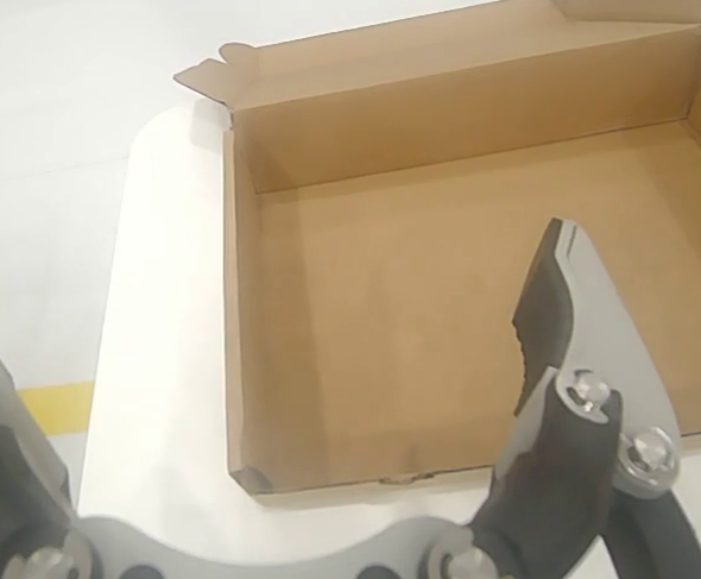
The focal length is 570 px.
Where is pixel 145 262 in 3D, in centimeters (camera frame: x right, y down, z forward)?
(-14.4, -1.8, 39.1)

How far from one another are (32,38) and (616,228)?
2275mm

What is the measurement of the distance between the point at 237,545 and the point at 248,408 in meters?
0.08

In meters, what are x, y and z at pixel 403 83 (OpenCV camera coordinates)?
(0.035, -0.133, 0.365)

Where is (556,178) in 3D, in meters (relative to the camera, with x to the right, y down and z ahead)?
(0.136, -0.074, 0.391)

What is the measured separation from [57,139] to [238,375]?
1679 millimetres

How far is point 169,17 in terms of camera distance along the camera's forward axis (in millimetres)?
1882

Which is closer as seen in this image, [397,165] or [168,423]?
[168,423]

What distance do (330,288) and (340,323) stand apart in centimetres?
2.5

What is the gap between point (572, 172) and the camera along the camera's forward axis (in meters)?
0.39

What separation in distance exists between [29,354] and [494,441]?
4.161 feet

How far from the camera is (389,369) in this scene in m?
0.34

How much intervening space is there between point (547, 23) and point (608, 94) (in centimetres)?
19.4

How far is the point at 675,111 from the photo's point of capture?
39.8 cm

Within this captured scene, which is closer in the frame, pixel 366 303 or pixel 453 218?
pixel 366 303

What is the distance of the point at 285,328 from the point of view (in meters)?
0.36

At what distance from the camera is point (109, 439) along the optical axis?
0.33 m

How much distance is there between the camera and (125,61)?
1784 mm

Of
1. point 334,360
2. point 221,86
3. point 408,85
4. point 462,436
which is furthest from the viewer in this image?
point 221,86

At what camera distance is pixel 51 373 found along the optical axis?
1248mm

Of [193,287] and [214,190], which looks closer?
[193,287]

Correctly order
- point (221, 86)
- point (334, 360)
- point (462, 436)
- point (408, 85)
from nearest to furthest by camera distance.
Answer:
1. point (462, 436)
2. point (334, 360)
3. point (408, 85)
4. point (221, 86)

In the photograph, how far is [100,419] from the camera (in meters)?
0.34
